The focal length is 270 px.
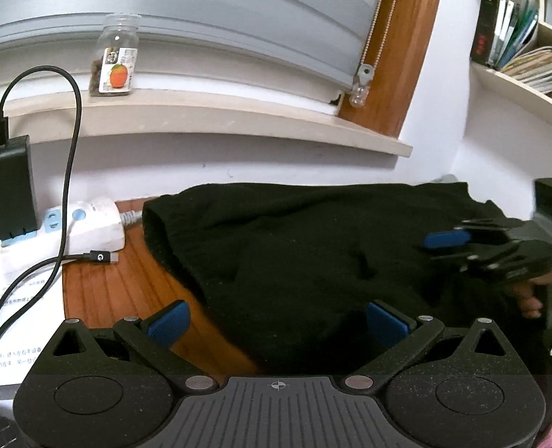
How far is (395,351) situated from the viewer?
0.068m

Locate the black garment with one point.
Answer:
(309, 249)

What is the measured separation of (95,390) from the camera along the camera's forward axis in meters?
0.044

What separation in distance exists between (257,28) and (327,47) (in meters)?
0.138

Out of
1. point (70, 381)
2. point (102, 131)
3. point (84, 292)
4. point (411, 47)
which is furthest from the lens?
point (411, 47)

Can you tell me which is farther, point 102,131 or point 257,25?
point 257,25

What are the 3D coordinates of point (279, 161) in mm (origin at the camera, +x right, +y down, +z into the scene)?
(5, -87, 370)

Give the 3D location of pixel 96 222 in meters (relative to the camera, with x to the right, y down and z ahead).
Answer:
(-0.136, -0.003, 0.173)

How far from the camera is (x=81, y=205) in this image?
0.184 metres

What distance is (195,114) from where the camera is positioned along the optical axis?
0.222 metres

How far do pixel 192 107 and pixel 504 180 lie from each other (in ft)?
3.419

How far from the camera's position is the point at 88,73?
0.214 meters

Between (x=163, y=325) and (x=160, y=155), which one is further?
(x=160, y=155)

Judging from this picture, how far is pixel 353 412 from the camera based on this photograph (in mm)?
44

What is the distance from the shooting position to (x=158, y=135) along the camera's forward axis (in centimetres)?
25.3

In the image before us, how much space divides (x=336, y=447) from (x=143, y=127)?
0.237 meters

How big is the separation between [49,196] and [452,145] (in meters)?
1.034

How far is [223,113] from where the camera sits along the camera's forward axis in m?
0.237
